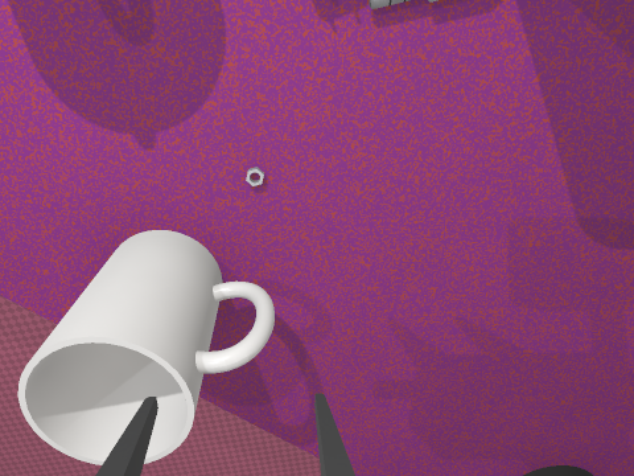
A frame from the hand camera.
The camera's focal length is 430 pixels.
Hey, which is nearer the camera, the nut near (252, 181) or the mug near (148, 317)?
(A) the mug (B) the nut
A
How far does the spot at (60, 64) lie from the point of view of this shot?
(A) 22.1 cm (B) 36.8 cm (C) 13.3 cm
A
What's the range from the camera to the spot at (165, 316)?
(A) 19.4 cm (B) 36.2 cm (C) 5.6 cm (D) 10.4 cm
A
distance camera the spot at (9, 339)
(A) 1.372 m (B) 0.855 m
A
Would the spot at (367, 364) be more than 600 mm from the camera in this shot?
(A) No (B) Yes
A
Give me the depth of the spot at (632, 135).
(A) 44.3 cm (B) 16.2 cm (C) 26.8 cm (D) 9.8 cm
C
